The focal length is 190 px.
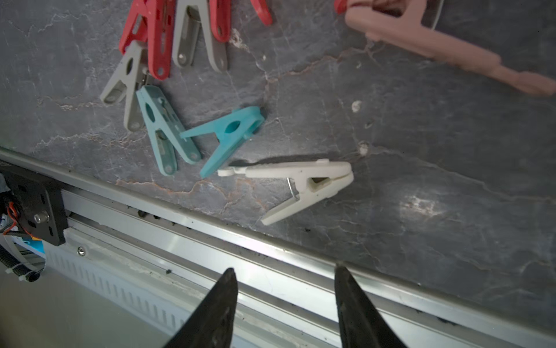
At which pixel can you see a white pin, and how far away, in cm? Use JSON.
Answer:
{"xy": [300, 180], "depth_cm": 10.2}

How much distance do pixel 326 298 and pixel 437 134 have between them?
0.357 feet

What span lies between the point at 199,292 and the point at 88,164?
150 mm

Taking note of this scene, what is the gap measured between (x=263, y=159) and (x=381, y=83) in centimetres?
7.2

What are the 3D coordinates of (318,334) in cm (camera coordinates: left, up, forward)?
(-2.5, -10.5, 13.3)

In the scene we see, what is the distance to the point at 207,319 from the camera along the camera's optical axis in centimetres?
6.9

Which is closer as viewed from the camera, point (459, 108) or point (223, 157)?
point (459, 108)

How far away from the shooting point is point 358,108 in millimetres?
98

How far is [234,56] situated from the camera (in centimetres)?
11.2

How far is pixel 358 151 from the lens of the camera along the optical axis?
103 mm

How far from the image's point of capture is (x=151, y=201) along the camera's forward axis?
0.537ft

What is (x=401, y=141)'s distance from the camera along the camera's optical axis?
3.74 inches

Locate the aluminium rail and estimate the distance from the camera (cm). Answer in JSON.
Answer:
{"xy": [270, 241], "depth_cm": 13.4}

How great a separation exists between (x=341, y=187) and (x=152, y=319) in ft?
0.750

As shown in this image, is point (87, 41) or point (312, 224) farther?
point (87, 41)

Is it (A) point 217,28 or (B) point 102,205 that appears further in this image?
(B) point 102,205

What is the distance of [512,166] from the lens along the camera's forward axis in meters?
0.084

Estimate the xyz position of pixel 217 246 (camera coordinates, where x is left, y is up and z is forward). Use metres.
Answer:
(0.050, -0.056, 0.152)

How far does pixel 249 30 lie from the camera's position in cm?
10.6
